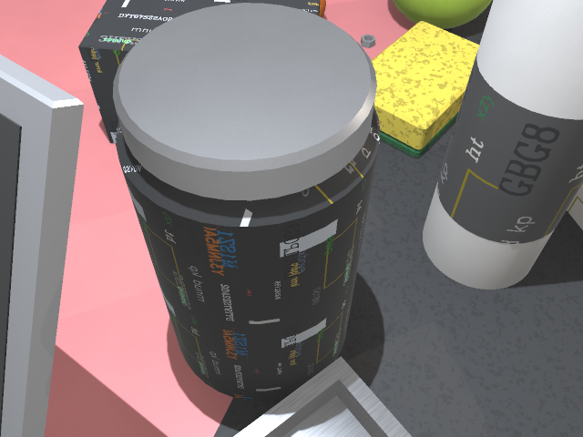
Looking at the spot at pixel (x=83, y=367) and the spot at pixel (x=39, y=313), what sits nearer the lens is the spot at pixel (x=39, y=313).
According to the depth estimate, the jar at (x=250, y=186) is 14.5 centimeters from the camera.
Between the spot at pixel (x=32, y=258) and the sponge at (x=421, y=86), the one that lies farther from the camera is the sponge at (x=421, y=86).
